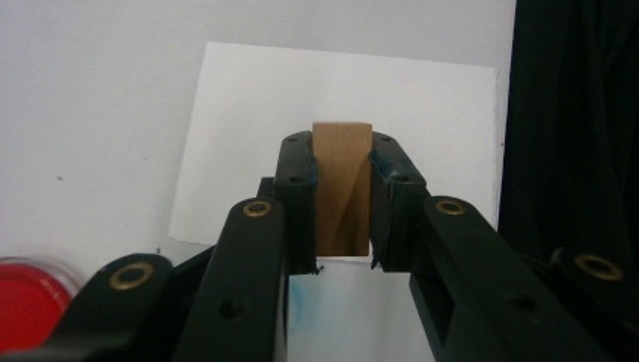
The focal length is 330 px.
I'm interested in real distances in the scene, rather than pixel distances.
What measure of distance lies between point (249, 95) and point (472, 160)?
114 millimetres

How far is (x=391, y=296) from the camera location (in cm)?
14.5

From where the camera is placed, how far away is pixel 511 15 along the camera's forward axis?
6.66 inches

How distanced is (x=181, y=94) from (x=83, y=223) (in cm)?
7.9

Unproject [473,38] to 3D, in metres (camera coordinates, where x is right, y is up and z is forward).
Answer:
(0.079, 0.074, 0.167)

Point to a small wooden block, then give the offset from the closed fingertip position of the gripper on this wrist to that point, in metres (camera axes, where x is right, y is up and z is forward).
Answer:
[342, 187], offset (0.002, -0.007, -0.012)

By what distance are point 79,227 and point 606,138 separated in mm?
257

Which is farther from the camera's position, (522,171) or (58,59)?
(58,59)

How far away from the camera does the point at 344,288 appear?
0.481 feet

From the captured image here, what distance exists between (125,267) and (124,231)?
110 millimetres

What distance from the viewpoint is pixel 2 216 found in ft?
0.521

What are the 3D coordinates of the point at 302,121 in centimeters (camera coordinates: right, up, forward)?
(-0.9, 3.0, 16.2)

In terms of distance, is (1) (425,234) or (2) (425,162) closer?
(1) (425,234)

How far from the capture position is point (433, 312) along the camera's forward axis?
0.073m

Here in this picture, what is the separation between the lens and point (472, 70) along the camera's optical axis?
164mm

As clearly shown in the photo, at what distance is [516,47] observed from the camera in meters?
0.166

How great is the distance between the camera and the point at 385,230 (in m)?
0.085

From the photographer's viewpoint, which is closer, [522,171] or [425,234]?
[425,234]
